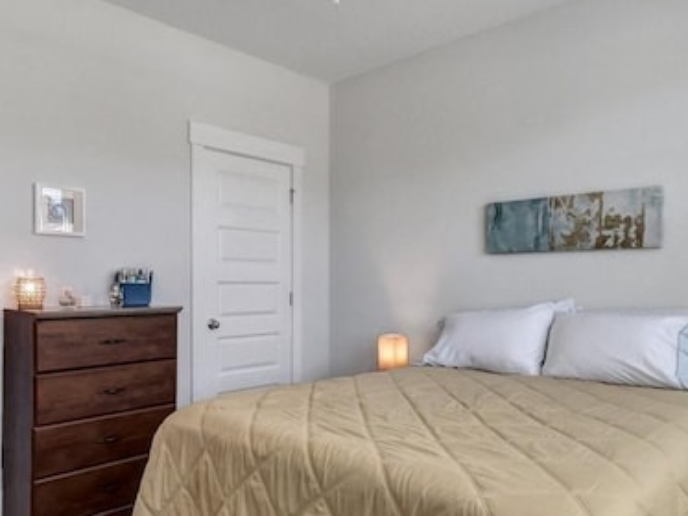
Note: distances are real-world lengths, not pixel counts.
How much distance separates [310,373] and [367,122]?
1.93 metres

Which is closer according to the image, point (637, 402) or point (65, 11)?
point (637, 402)

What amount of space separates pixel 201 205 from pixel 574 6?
7.94ft

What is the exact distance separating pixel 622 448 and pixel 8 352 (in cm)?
258

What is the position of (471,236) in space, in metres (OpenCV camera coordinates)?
(0.80, -0.13, 3.58)

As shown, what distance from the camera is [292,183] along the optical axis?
4.12 m

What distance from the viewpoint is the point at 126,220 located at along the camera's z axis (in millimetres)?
3112

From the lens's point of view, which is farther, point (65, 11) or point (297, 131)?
point (297, 131)

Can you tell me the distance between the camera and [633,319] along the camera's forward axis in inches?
102

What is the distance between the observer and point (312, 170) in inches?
169

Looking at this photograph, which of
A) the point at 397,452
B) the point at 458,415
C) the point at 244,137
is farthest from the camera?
the point at 244,137

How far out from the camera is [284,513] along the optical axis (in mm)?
1509

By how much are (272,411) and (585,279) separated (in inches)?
80.2

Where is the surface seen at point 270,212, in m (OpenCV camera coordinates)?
(-0.53, -0.32, 3.95)

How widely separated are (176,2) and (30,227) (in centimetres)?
147

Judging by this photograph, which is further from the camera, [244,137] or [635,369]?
[244,137]

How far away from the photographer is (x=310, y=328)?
13.8 feet

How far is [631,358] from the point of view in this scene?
2465 mm

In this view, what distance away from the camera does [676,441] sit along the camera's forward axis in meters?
1.61

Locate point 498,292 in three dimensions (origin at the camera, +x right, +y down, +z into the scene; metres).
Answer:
(0.93, 0.21, 3.42)

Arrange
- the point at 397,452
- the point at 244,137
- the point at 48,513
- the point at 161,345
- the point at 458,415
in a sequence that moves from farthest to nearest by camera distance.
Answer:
the point at 244,137
the point at 161,345
the point at 48,513
the point at 458,415
the point at 397,452

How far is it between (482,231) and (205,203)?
5.75 feet

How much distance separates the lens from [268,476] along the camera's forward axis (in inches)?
61.9
